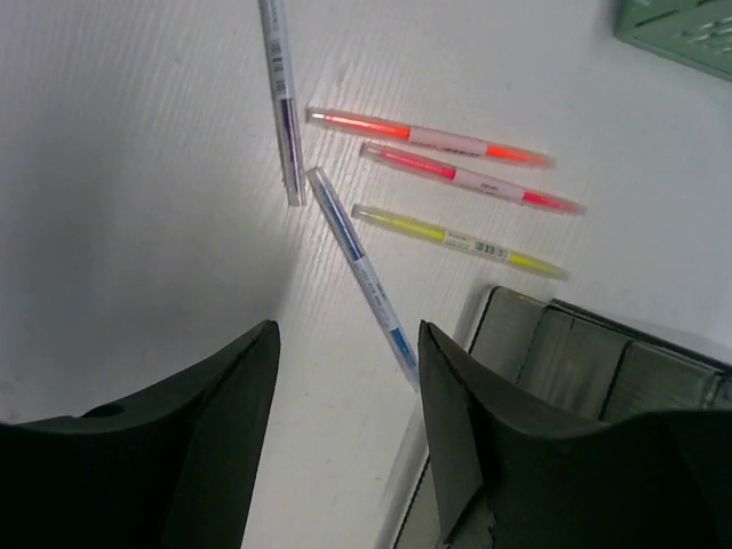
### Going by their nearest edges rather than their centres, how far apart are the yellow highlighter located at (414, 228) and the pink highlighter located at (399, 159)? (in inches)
About 0.9 in.

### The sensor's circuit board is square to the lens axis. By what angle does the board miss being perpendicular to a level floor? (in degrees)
About 69 deg.

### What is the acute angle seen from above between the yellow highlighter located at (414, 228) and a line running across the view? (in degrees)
About 17 deg.

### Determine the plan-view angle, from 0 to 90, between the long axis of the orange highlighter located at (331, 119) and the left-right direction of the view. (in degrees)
About 9 deg.

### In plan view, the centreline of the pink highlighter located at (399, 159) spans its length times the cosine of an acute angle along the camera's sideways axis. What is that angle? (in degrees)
About 14 deg.

